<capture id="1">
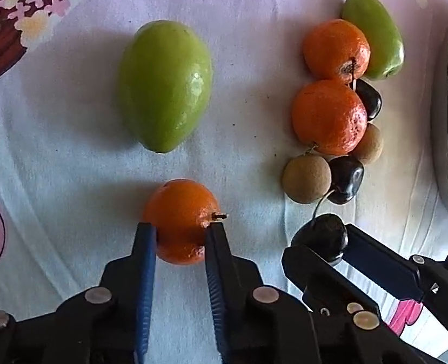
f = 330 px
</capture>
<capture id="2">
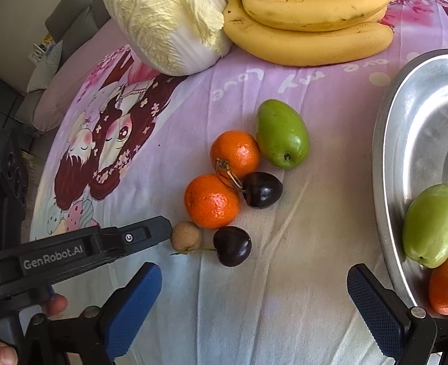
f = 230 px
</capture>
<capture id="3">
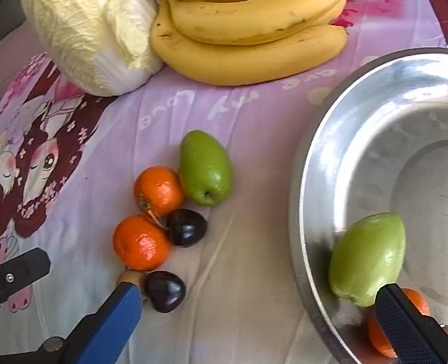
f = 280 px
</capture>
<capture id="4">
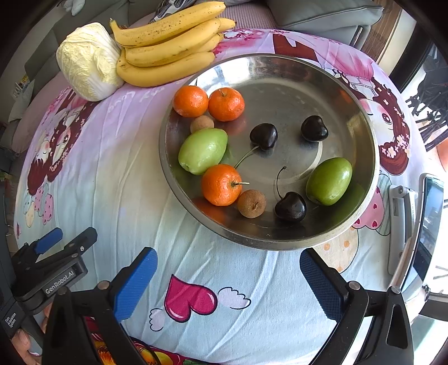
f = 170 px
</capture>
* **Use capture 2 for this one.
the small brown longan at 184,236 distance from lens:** 159mm
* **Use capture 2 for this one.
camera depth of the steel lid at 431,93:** 107mm
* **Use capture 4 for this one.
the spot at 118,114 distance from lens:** 213mm
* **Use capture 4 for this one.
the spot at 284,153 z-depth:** 172mm
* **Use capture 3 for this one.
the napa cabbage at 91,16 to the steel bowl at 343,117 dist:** 199mm
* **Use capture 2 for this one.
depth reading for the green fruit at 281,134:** 141mm
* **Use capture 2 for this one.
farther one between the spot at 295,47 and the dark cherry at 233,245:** The spot at 295,47
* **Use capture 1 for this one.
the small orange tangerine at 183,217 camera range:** 130mm
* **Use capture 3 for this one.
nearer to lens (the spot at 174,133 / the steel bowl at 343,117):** The steel bowl at 343,117
